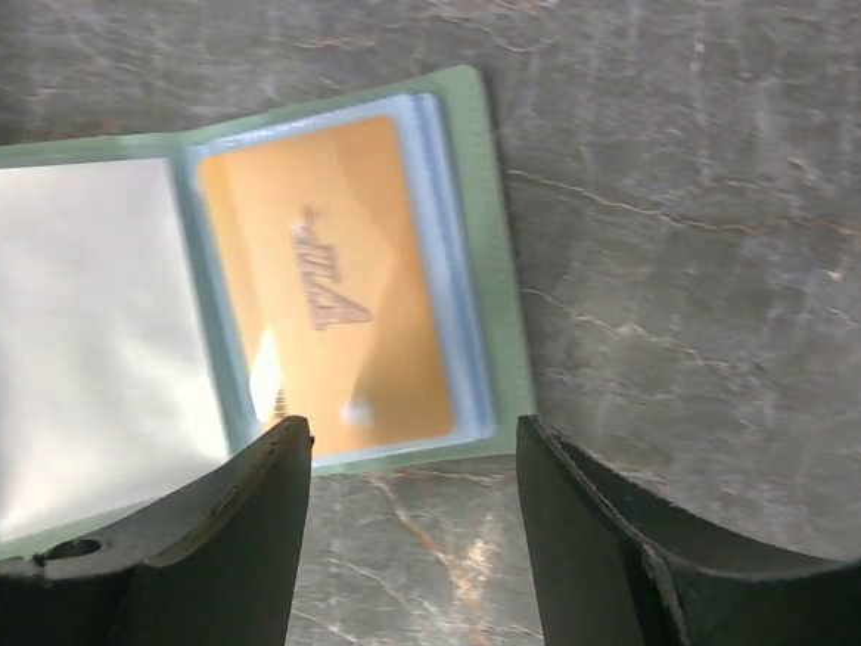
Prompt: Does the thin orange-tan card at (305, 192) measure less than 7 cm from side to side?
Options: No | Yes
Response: Yes

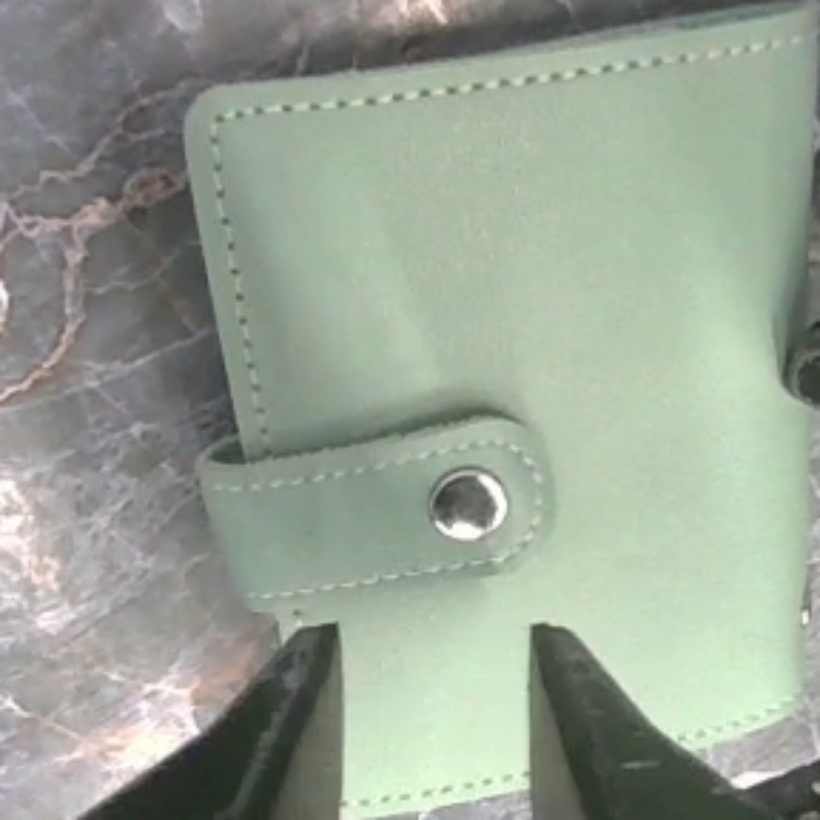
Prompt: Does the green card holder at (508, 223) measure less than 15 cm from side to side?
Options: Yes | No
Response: Yes

